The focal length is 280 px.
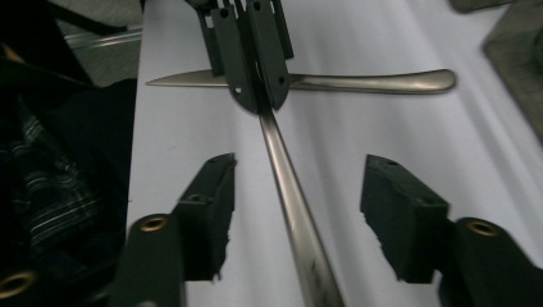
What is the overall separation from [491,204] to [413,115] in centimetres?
7.1

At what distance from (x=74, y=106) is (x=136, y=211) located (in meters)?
0.213

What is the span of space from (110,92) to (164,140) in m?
0.174

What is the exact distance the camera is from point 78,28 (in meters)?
1.076

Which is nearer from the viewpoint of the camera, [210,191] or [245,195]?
[210,191]

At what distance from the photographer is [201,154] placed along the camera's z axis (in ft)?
0.640

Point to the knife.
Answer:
(291,192)

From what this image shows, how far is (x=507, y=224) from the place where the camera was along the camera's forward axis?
15.8cm

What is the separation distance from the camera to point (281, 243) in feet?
0.543

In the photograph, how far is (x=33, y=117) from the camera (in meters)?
0.298

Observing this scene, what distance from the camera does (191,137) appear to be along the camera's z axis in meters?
0.202

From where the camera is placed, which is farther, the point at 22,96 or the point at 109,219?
the point at 22,96

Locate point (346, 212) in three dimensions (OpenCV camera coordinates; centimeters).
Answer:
(4.6, 3.6, 16.9)

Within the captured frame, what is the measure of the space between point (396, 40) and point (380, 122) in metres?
0.078

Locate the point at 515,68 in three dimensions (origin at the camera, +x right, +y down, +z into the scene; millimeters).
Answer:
(154, -54, 175)

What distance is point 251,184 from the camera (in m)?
0.182

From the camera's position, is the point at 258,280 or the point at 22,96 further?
the point at 22,96

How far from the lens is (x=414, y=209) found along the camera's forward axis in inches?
2.75
